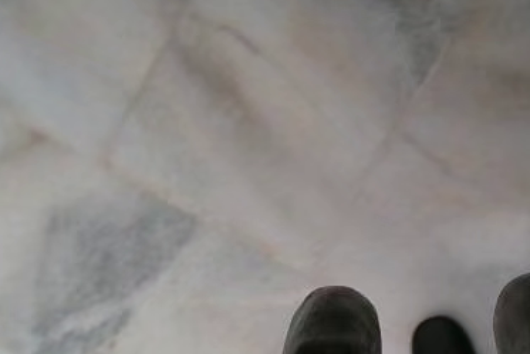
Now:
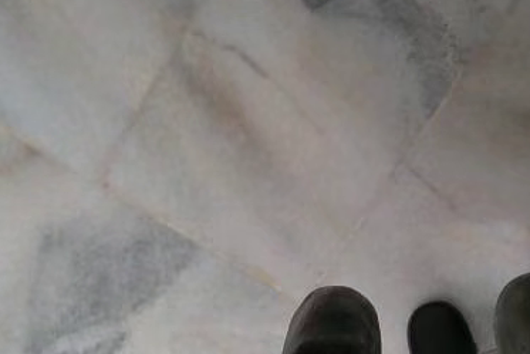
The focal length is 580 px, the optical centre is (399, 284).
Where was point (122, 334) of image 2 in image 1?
[127, 311]
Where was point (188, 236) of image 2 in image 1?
[189, 211]
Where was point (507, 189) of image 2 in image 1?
[500, 150]
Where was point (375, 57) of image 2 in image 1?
[365, 30]
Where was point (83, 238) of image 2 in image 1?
[87, 217]
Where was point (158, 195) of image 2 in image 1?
[159, 172]
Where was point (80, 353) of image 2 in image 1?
[86, 331]
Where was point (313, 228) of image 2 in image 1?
[310, 197]
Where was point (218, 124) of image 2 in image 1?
[215, 101]
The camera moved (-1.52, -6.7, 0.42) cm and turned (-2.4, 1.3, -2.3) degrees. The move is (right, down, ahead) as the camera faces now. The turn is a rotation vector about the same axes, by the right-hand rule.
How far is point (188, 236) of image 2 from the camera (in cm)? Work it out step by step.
In image 1: (189, 211)
Lens distortion: small
With the camera's turn undone = (189, 211) rotated by (2.4, -1.3, 2.3) degrees = (176, 177)
Shift in y = 177 - 236 = -59 px
Pixels from centre = 177 - 284 = -107 px
Depth = (focal length · move down - pixels from centre · move ahead) / shift = (580 · (-6.7) - (-107) · 0.42) / (-59) = (-3886 - (-44.94)) / (-59) = -3841.06 / (-59) = 65.1 cm
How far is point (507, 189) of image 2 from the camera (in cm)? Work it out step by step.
In image 1: (500, 150)
Lens distortion: small
With the camera's turn undone = (500, 150) rotated by (2.4, -1.3, 2.3) degrees = (493, 129)
Shift in y = 129 - 189 = -60 px
Pixels from centre = 129 - 284 = -155 px
Depth = (focal length · move down - pixels from centre · move ahead) / shift = (580 · (-6.7) - (-155) · 0.42) / (-60) = (-3886 - (-65.1)) / (-60) = -3820.9 / (-60) = 63.7 cm
